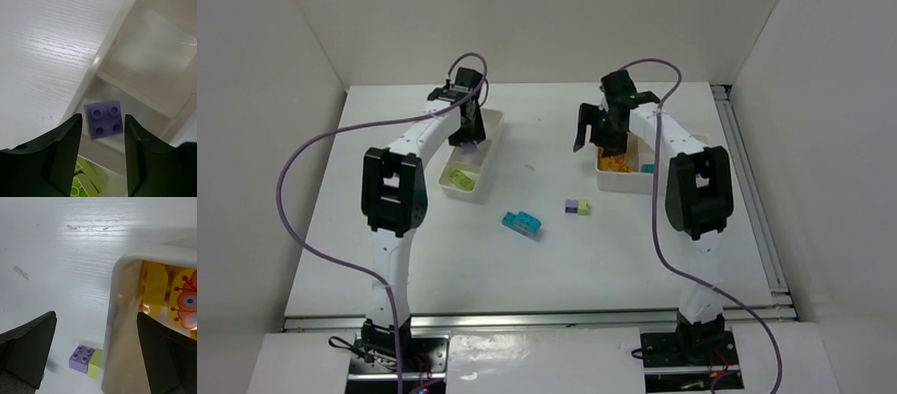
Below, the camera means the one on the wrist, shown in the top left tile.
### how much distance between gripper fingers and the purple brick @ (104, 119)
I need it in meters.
0.004 metres

